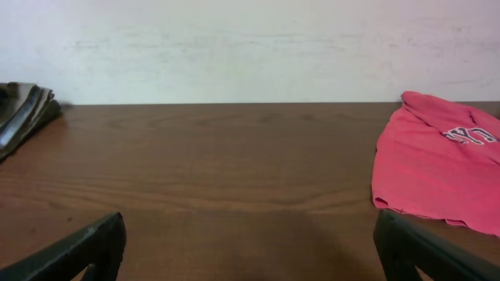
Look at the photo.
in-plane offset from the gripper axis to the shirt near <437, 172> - right: 27.8 centimetres / down: 12.6 centimetres
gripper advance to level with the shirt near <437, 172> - 24.7 centimetres
